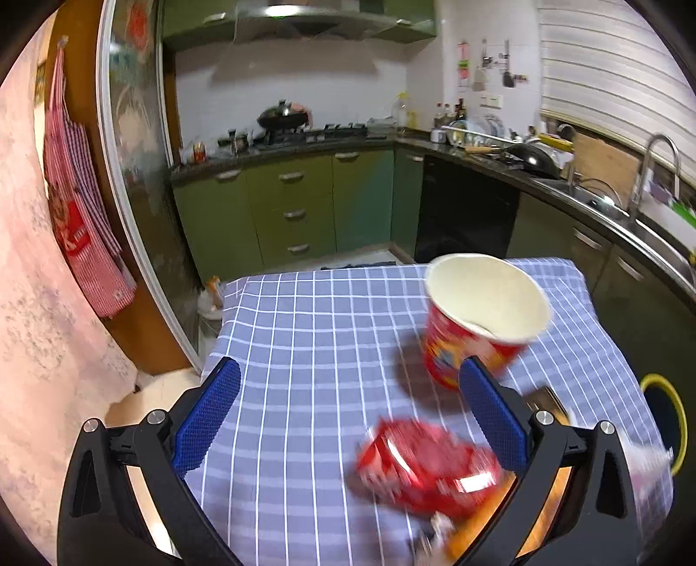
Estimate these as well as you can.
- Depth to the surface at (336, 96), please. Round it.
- About 158 cm from the camera.
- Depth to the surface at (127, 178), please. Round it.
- About 64 cm from the camera.
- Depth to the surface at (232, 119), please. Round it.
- About 141 cm from the camera.
